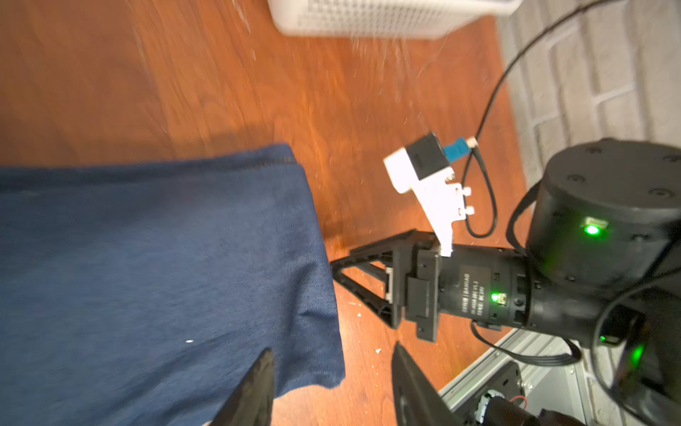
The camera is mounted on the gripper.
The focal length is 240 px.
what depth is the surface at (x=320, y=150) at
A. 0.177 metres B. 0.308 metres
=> B
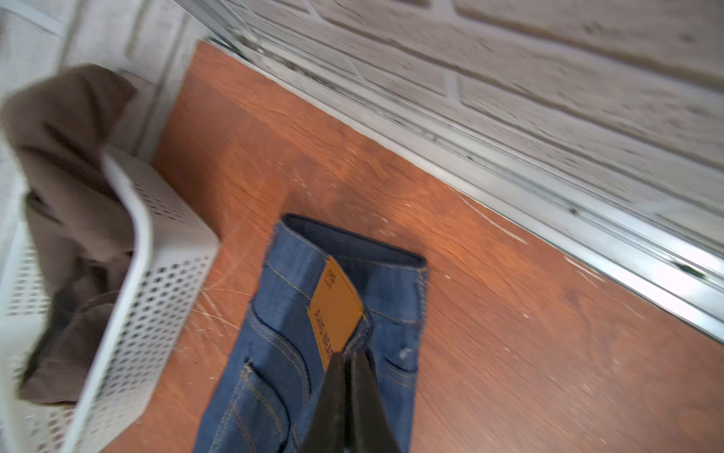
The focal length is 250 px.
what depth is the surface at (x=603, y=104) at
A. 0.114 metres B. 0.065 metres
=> A
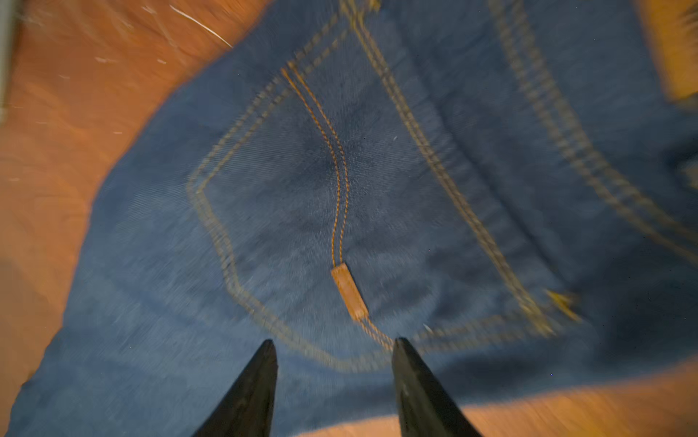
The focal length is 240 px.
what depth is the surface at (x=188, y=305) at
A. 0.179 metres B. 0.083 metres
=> A
